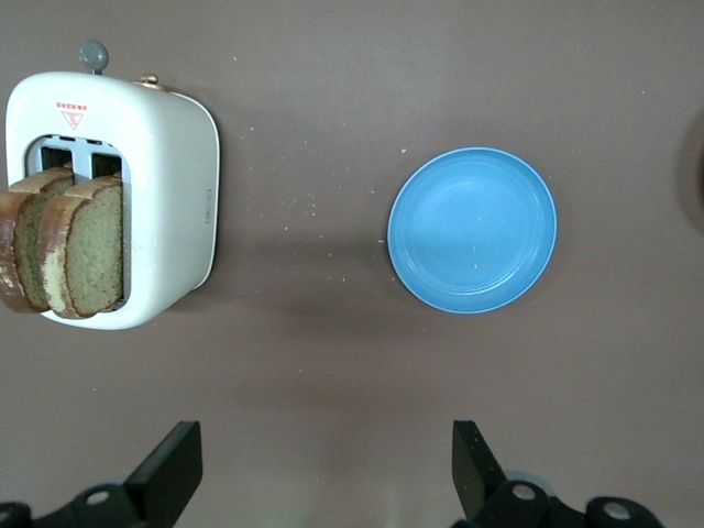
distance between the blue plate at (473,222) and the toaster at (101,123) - 393 mm
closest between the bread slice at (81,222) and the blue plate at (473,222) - the bread slice
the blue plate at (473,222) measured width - 199 mm
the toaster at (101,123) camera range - 340 mm
